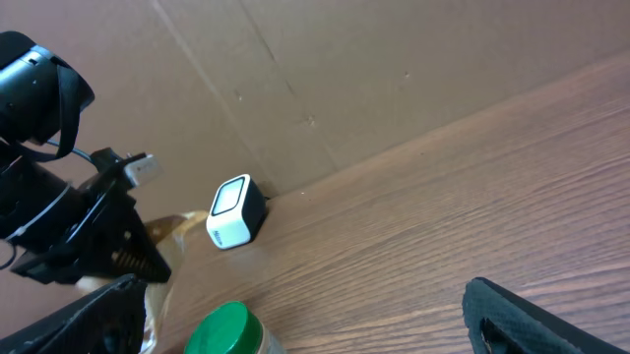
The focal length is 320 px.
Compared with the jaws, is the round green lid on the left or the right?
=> Left.
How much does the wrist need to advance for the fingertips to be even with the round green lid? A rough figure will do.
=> About 0.12 m.
